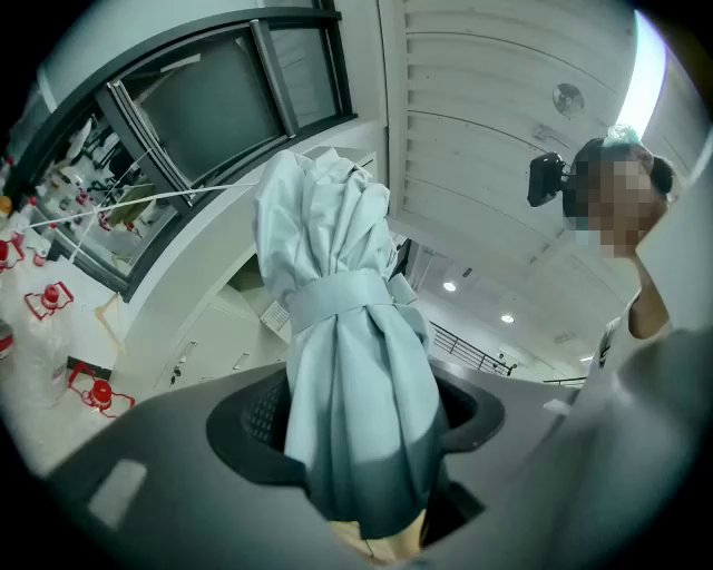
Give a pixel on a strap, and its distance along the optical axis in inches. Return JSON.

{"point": [333, 295], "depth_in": 3.8}

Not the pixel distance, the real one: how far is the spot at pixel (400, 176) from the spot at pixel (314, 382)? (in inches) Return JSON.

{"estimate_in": 81.9}

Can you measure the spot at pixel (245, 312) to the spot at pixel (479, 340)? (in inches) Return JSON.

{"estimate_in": 279.3}

